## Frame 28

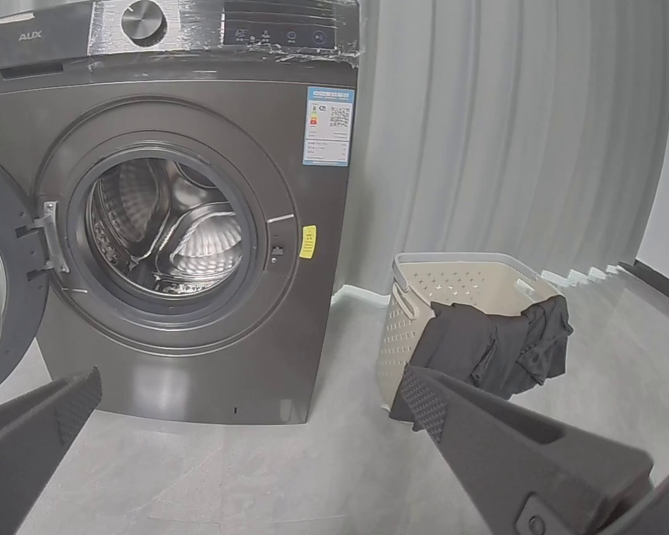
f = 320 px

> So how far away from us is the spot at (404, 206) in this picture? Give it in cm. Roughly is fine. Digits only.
112
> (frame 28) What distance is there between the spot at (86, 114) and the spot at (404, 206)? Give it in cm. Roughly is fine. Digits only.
98
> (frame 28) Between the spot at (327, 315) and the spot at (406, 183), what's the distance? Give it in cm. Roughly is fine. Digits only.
67
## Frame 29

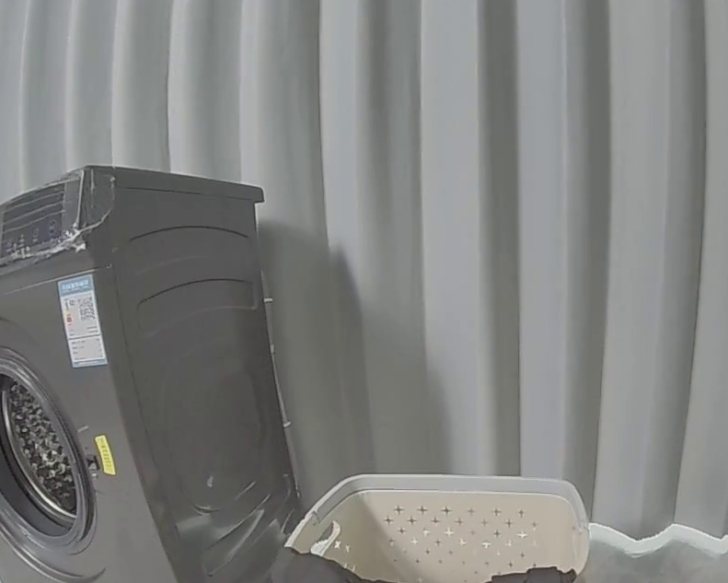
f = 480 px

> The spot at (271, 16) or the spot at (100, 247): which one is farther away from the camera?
spot at (271, 16)
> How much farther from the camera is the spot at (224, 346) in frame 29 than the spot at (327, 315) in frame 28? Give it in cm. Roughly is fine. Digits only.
24
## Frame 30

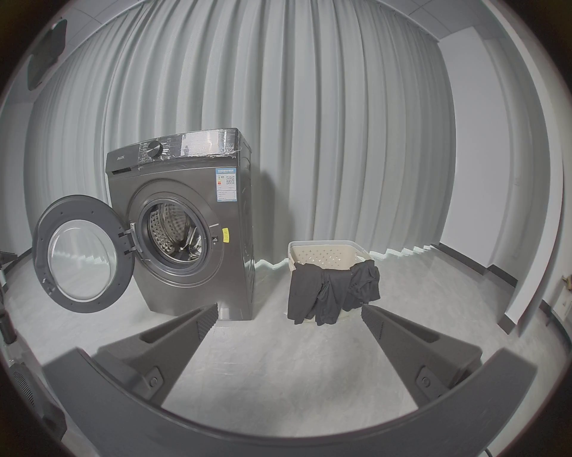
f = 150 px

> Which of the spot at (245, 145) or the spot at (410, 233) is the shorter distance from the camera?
spot at (245, 145)
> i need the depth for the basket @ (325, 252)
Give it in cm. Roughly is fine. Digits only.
85
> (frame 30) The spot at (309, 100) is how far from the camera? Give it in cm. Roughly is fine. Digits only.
85
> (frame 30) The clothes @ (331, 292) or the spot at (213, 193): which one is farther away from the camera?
clothes @ (331, 292)
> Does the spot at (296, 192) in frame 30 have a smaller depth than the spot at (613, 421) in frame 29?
Nope.
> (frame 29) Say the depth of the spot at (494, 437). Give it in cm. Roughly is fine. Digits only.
98
